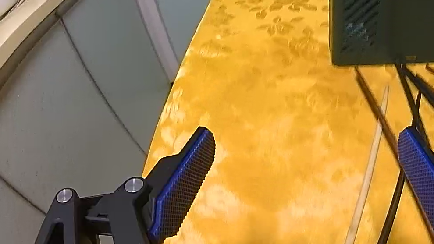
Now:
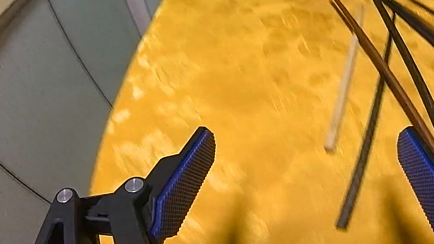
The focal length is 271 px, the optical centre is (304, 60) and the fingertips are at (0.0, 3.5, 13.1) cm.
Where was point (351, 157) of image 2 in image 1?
out of view
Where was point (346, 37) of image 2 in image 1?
[370, 125]
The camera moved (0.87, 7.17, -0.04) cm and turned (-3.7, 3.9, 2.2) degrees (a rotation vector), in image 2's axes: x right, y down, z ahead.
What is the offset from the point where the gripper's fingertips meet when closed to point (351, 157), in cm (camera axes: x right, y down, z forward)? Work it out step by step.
Match in image 1: out of view, so can't triangulate
Estimated depth: about 17.8 cm
Right of the camera: about 3.3 cm
Down from the camera: about 6.8 cm
Offset = (right, down, depth) - fingertips = (3.3, 6.8, 17.8) - (0.0, 3.5, 13.1) = (3.3, 3.3, 4.7) cm
If I closed now, would that point be between the fingertips? no
